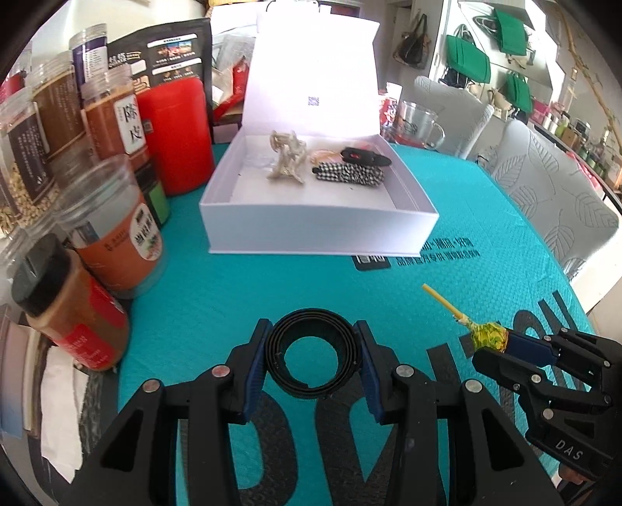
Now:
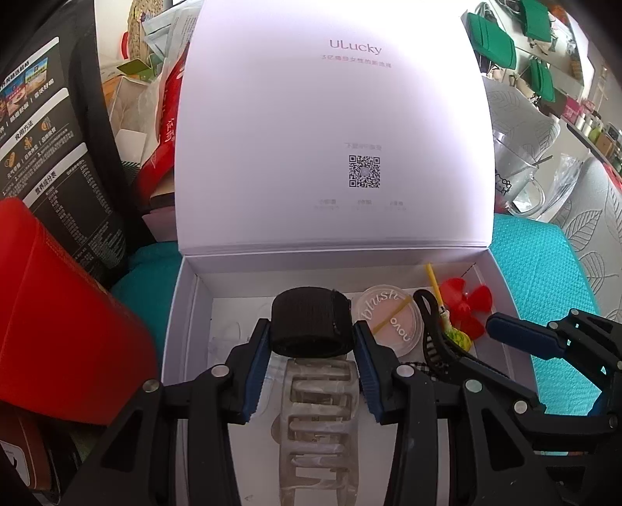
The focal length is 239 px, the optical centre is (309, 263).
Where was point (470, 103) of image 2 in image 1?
[364, 78]
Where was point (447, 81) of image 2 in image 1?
[353, 71]
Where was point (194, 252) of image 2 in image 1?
[247, 124]
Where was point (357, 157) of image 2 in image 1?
[311, 96]
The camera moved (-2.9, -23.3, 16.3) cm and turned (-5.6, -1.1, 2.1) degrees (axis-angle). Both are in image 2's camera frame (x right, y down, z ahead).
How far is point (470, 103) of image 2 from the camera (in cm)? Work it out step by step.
In image 1: (364, 78)
Lens distortion: too large to triangulate
Depth: about 11.3 cm
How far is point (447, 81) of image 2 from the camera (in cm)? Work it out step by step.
In image 1: (353, 71)
Lens distortion: too large to triangulate
Depth: about 10.9 cm
